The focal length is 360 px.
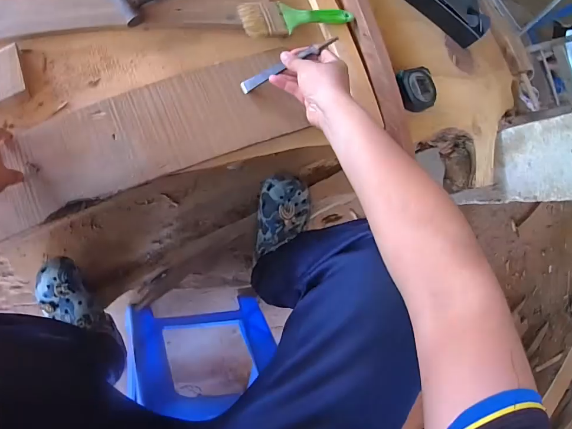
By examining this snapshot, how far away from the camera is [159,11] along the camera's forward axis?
0.458 meters

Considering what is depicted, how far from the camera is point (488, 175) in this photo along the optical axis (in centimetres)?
68.7

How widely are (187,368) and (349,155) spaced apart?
811 mm

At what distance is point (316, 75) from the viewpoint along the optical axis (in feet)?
1.382

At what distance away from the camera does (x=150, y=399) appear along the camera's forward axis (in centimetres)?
52.8

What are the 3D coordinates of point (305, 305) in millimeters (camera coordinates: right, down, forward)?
(26, 109, 433)

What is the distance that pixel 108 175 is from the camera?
41.2 centimetres

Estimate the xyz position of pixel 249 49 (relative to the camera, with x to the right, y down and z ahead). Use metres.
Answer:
(-0.044, -0.243, 0.497)

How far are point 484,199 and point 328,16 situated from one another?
22.36 inches

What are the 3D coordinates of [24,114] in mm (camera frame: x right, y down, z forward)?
(-349, -144, 388)

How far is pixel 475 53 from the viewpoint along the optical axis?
2.350 ft

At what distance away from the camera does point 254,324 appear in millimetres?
837

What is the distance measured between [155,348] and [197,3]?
659 mm

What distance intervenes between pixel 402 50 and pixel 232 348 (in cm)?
85.6

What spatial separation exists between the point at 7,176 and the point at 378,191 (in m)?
0.396

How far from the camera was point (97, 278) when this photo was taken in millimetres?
661

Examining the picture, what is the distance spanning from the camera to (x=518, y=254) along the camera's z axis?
1.622m
